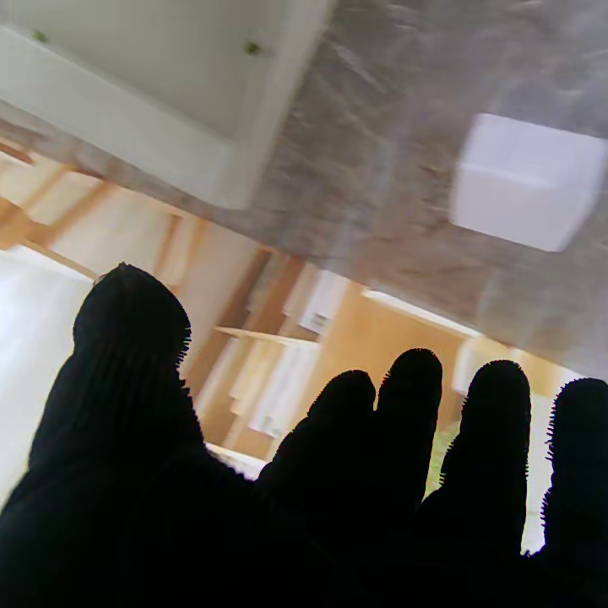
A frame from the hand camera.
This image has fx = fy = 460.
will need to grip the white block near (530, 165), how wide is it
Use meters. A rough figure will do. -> Around 0.06 meters.
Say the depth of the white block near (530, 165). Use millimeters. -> Around 198 millimeters.
